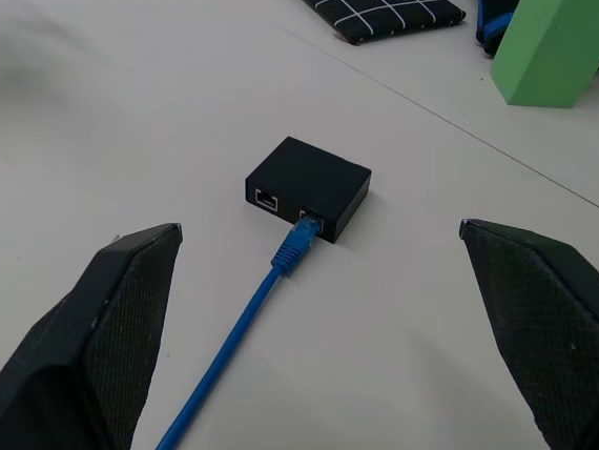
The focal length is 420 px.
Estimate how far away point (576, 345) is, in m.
0.063
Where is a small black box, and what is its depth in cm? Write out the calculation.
Location: (301, 181)
Edge pixels: (262, 163), (355, 209)
Size in the image = √((355 − 262)² + (209 − 163)²) = 104 px
True size ≈ 5.6 cm
Distance = focal length × true size ÷ size in the image = 420 × 5.6 ÷ 104 = 22.6 cm
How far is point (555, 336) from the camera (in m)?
0.068
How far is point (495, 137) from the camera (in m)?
0.283
